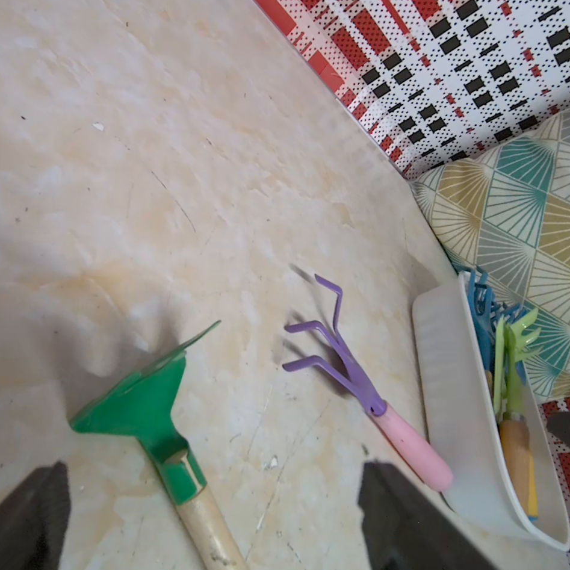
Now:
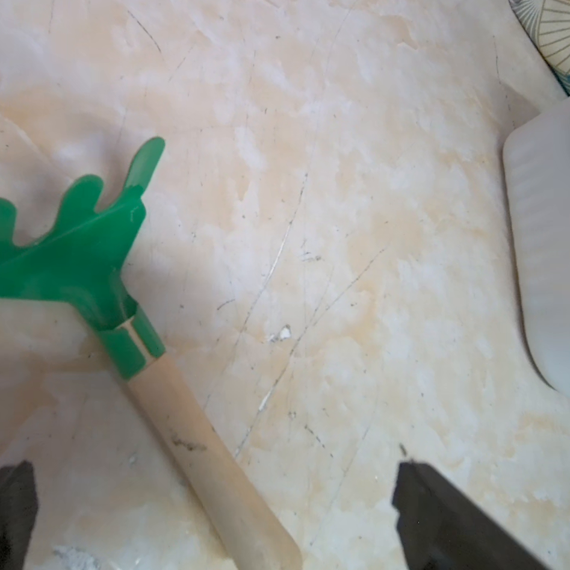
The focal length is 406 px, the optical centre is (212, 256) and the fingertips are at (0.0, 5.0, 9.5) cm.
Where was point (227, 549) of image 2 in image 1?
out of view
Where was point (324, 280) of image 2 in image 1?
[299, 416]
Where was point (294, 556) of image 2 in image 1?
out of view
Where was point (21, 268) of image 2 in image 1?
[107, 411]
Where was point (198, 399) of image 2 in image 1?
[225, 521]
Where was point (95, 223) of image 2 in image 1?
[158, 374]
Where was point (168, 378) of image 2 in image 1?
[209, 504]
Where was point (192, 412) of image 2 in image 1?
[225, 533]
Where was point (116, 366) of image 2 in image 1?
[169, 492]
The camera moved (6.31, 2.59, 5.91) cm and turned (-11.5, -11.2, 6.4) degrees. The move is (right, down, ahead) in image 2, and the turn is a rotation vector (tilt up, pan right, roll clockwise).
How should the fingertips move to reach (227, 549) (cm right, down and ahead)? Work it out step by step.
In image 1: out of view, so can't triangulate
Estimated depth ≈ 14.2 cm
Right of the camera ≈ 0.5 cm
Down from the camera ≈ 9.6 cm
From the fingertips = (right, down, depth) - fingertips = (0.5, 9.6, 14.2) - (0.0, 5.0, 9.5) = (0.5, 4.6, 4.7) cm
Is that point where the fingertips would close? no
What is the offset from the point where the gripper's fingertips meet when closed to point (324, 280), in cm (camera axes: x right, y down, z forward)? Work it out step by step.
In image 1: (299, 416)
Lens distortion: small
Without the rotation = (299, 416) rotated by (11.5, 11.2, -6.4) degrees = (393, 320)
Parallax in x = 393 - 324 = 69 px
Pixels from centre = 393 - 212 = 181 px
Depth = (focal length · move right - pixels from centre · move ahead) / parallax = (406 · 6.31 - 181 · 5.91) / 69 = (2561.86 - 1069.71) / 69 = 1492.15 / 69 = 21.6 cm
Right of the camera = (x - centre x) · depth / focal length = (324 - 212) · 21.6 / 406 = 6.0 cm
Down from the camera = (y - centre y) · depth / focal length = (280 - 256) · 21.6 / 406 = 1.3 cm
From the fingertips = (right, down, depth) - fingertips = (6.0, 1.3, 21.6) - (0.0, 5.0, 9.5) = (6.0, -3.7, 12.1) cm
Is that point where the fingertips would close? no
